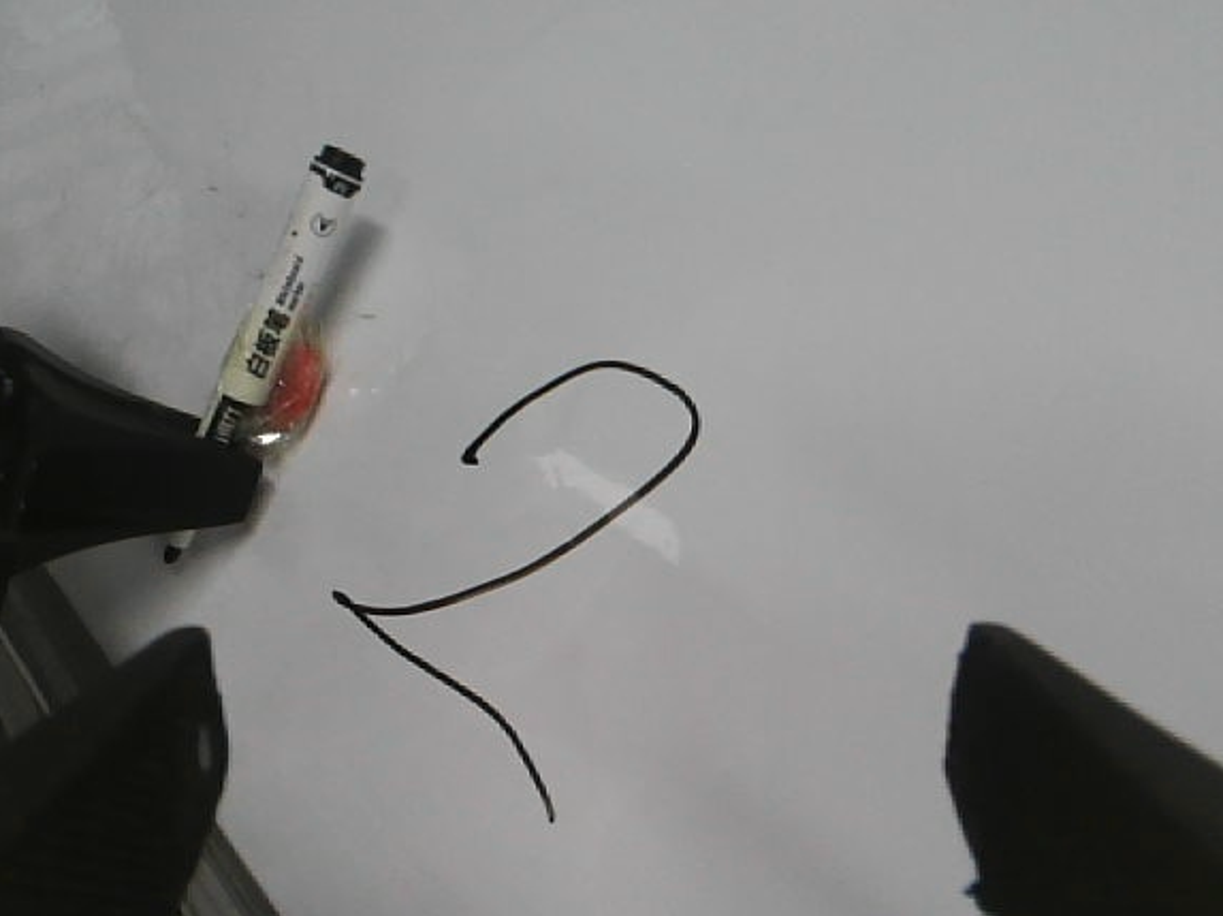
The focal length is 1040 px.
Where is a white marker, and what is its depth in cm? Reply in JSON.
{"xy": [259, 349], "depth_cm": 31.3}
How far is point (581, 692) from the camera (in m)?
0.261
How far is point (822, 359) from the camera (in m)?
0.252
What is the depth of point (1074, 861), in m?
0.089
